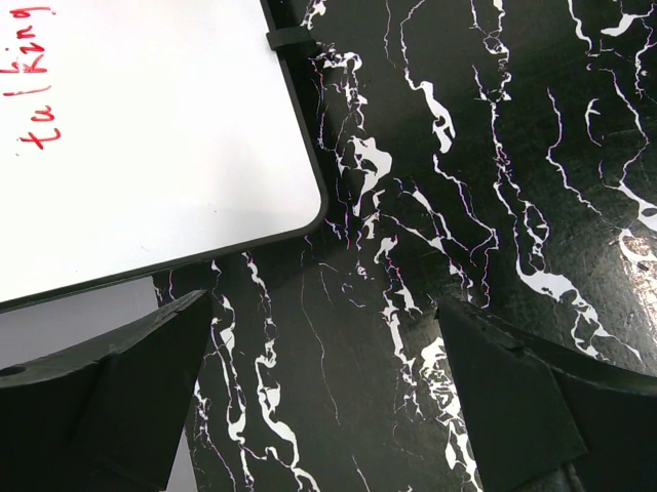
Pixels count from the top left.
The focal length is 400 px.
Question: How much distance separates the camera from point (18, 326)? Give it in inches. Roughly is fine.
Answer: It's roughly 12 in from the lens.

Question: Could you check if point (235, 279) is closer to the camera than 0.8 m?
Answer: yes

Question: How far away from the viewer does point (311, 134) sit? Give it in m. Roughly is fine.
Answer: It's about 0.31 m away.

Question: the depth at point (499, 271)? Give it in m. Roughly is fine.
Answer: 0.25 m or so.

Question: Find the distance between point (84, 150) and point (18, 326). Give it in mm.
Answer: The distance is about 156 mm.

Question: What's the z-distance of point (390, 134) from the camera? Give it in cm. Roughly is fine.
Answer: 28 cm.

